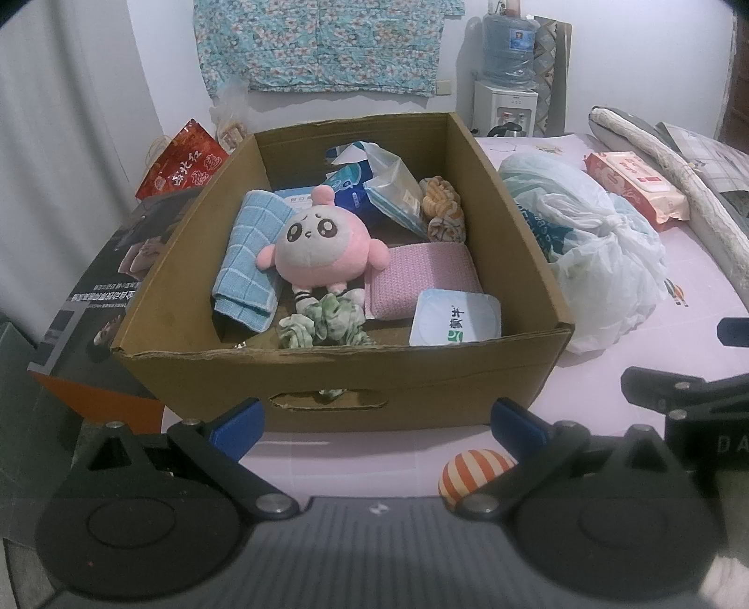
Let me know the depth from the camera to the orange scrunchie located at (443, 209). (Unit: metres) 0.357 metres
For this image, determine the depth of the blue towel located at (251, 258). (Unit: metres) 0.330 metres
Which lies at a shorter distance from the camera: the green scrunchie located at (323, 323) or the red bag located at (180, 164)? the green scrunchie
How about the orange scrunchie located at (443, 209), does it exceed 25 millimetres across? yes
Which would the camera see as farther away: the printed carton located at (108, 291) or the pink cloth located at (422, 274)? the printed carton
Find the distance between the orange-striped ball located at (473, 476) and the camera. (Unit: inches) 9.1 inches
